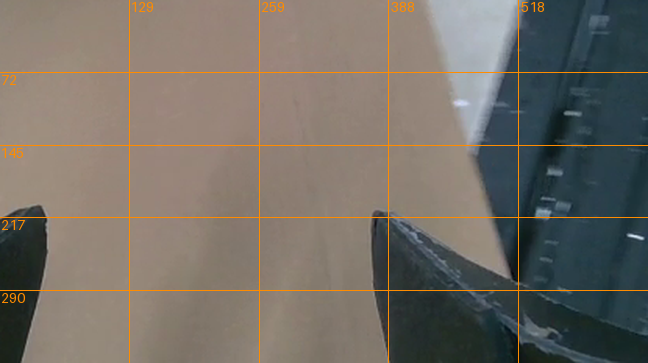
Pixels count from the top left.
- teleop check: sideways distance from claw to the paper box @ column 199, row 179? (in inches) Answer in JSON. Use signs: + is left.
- {"left_in": 0.3}
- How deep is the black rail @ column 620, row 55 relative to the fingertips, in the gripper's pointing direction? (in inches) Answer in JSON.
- {"value_in": 6.4}
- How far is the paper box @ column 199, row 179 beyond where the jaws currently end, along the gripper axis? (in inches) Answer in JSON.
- {"value_in": 2.8}
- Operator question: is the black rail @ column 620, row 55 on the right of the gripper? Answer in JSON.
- {"value": true}
